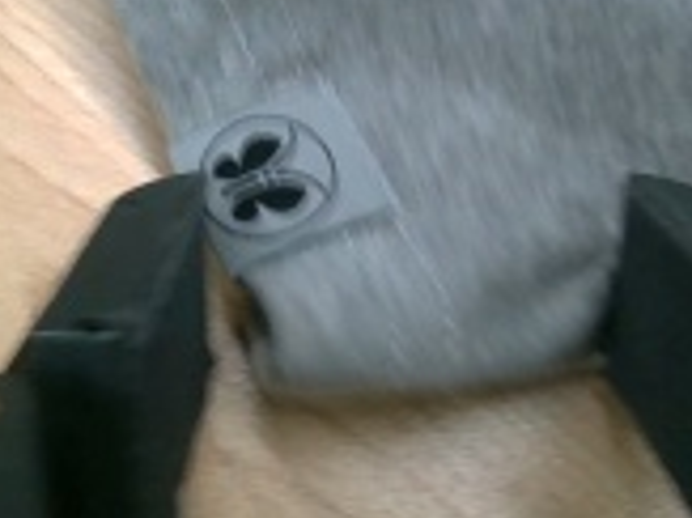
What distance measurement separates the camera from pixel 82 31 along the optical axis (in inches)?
4.98

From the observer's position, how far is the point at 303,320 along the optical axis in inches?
3.66

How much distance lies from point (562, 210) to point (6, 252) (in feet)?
0.223

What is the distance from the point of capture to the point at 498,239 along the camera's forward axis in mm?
95

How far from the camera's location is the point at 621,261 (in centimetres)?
9.2

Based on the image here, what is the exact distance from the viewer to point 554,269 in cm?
9.5

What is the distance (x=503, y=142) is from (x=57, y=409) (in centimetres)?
5.5

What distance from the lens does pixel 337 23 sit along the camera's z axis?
0.350ft

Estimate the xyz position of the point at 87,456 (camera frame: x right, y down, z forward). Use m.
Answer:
(-0.019, 0.015, 0.070)

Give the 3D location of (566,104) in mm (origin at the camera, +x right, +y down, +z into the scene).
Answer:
(24, -17, 101)

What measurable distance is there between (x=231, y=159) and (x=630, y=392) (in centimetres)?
5.0

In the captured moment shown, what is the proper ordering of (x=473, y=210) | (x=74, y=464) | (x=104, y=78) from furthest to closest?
(x=104, y=78), (x=473, y=210), (x=74, y=464)

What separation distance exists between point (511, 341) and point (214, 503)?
0.123 ft

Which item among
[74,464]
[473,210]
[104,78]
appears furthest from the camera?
[104,78]

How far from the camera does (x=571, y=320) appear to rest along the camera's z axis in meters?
0.094

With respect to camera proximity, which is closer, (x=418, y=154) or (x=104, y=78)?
(x=418, y=154)

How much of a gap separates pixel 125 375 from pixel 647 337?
48mm

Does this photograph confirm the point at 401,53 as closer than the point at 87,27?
Yes

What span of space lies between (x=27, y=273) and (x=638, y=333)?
0.072 metres

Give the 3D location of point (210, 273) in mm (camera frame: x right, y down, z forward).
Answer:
(-14, 1, 97)

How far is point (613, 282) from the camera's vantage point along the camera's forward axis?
0.313ft

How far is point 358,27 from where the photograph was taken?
10.6 centimetres

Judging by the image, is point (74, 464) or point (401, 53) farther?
point (401, 53)
